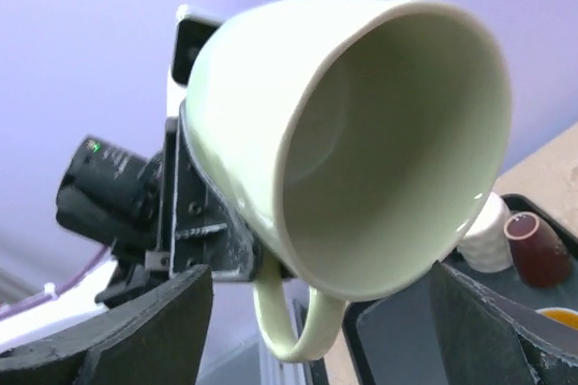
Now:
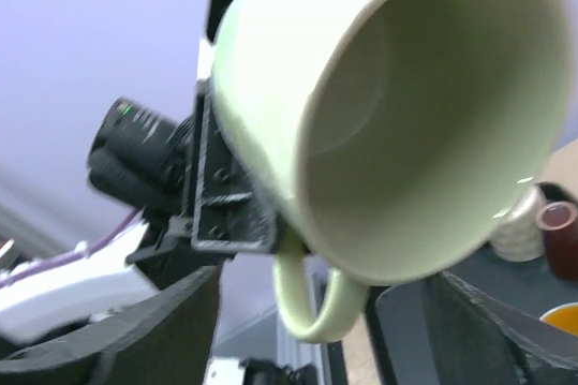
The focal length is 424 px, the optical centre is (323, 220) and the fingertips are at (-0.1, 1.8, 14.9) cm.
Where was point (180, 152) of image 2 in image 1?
[151, 188]
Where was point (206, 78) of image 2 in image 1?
[176, 116]
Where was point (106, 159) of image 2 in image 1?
[75, 196]
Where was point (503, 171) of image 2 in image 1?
[461, 188]
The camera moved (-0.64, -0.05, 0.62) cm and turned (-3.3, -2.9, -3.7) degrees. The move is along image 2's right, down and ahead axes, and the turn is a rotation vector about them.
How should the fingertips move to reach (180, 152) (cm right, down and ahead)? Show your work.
Same point in image 1: (151, 188)
Lens distortion: small
Without the rotation = (151, 188) rotated by (3.3, 2.9, 3.7) degrees = (178, 154)
Shift in x = 178 - 180 = -2 px, too small to triangulate
Depth: about 28.7 cm
Right of the camera = (x - centre x) * depth / focal length = (180 - 323) * 28.7 / 424 = -9.7 cm
Down from the camera = (y - centre y) * depth / focal length = (152 - 220) * 28.7 / 424 = -4.6 cm
From the fingertips = (right, down, depth) - fingertips = (-9.7, -4.6, 28.7) - (-0.1, 1.8, 14.9) = (-9.6, -6.4, 13.8) cm
Is that point where the fingertips would close? no
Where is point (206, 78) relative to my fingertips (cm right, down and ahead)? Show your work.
Same point in image 1: (176, 116)
Lens distortion: small
Without the rotation = (176, 116) rotated by (3.3, 2.9, 3.7) degrees = (205, 83)
Shift in y = 83 - 78 = 5 px, too small to triangulate
Depth: about 22.7 cm
Right of the camera = (x - centre x) * depth / focal length = (206 - 323) * 22.7 / 424 = -6.3 cm
Down from the camera = (y - centre y) * depth / focal length = (78 - 220) * 22.7 / 424 = -7.6 cm
From the fingertips = (right, down, depth) - fingertips = (-6.3, -7.6, 22.7) - (-0.1, 1.8, 14.9) = (-6.2, -9.4, 7.8) cm
Is that point where the fingertips would close? no
